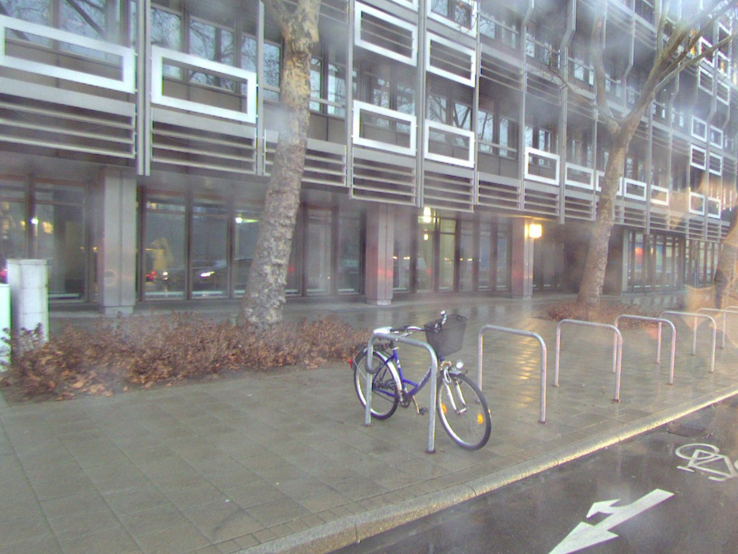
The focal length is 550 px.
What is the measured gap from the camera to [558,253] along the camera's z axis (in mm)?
27597

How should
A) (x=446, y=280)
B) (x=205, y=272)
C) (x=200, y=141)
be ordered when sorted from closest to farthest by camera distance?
(x=200, y=141)
(x=446, y=280)
(x=205, y=272)

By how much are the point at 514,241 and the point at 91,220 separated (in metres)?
14.8

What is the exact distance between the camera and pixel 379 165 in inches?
642

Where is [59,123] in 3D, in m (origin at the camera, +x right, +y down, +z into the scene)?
(-6.03, -2.90, 11.42)

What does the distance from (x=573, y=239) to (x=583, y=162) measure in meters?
5.27

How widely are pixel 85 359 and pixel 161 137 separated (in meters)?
7.18

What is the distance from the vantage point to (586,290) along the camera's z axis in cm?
1487

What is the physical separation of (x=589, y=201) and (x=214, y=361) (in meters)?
20.7

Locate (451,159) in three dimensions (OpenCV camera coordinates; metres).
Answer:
(2.54, -3.48, 16.71)

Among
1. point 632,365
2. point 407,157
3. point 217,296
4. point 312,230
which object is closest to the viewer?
point 632,365

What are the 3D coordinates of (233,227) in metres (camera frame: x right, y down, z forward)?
(-3.99, -1.40, 16.85)

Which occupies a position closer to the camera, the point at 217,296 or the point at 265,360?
the point at 265,360

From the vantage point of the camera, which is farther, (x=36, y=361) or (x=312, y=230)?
(x=312, y=230)

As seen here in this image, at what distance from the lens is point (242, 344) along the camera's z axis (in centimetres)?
731

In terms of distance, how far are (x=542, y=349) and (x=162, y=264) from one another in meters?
27.9

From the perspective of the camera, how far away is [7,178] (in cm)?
1373

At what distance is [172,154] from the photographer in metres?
12.7

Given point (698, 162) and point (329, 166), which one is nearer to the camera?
point (329, 166)

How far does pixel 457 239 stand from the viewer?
23074mm

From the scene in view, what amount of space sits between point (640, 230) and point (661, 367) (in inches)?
901

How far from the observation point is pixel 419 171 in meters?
15.8

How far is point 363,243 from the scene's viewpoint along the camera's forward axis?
2007 centimetres
